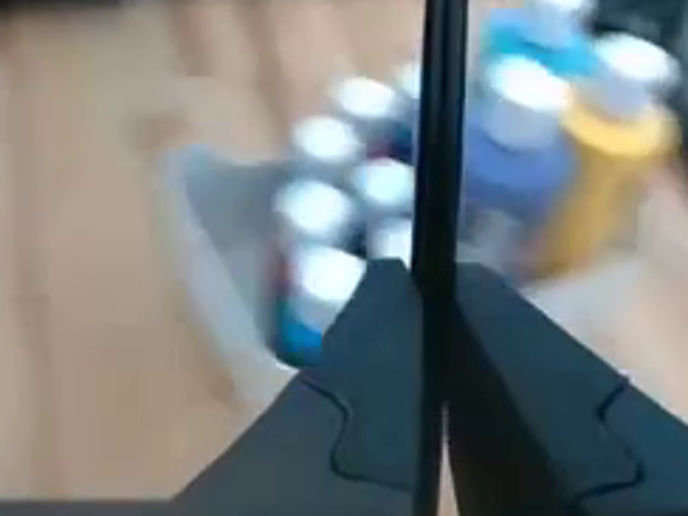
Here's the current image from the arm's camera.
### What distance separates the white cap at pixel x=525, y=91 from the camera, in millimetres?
~327 mm

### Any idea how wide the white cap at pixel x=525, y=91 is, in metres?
~0.026 m

